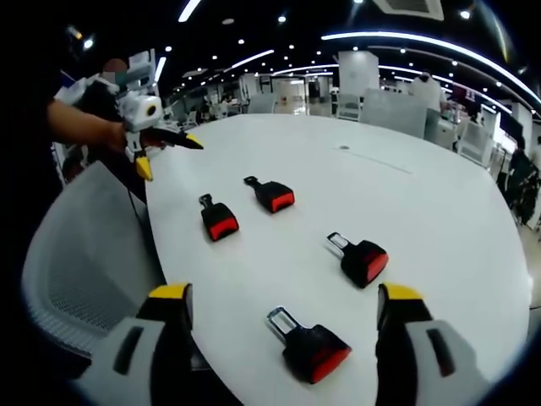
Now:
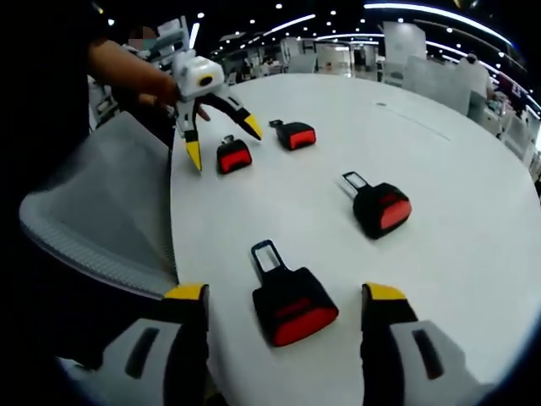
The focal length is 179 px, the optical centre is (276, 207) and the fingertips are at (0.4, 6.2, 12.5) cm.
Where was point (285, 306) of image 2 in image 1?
[314, 356]
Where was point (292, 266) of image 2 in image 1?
[307, 325]
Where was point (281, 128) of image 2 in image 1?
[260, 189]
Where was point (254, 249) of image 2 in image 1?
[269, 317]
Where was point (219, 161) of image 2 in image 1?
[207, 227]
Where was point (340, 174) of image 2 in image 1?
[324, 237]
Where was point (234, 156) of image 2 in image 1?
[222, 224]
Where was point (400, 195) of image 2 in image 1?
[379, 250]
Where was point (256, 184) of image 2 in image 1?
[249, 252]
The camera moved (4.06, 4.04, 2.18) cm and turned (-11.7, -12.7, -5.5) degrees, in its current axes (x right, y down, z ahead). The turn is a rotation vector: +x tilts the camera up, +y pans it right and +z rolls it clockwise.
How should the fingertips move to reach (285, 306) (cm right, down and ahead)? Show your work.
In image 1: (314, 356)
Lens distortion: too large to triangulate
Depth by eye ≈ 10.1 cm
Right of the camera ≈ 0.6 cm
Down from the camera ≈ 6.3 cm
Offset = (right, down, depth) − fingertips = (0.6, 6.3, 10.1) − (0.4, 6.2, 12.5) = (0.2, 0.1, -2.4) cm
Between the fingers? yes
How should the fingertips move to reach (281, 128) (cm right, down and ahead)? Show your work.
In image 1: (260, 189)
Lens distortion: small
Corrected for the turn = (260, 189) rotated by (11.7, 12.7, 5.5) degrees = (304, 151)
Disparity in x = 304 − 281 = 23 px
Pixels from centre = 304 − 276 = 28 px
Depth = (focal length × move right − pixels from centre × move ahead) / disparity = (179 × 4.06 − 28 × 2.18) / 23 = (726.74 − 61.04) / 23 = 665.7 / 23 = 28.9 cm
Right of the camera ≈ 0.9 cm
Down from the camera ≈ -13.9 cm
Offset = (right, down, depth) − fingertips = (0.9, -13.9, 28.9) − (0.4, 6.2, 12.5) = (0.5, -20.1, 16.4) cm
Between the fingers? no
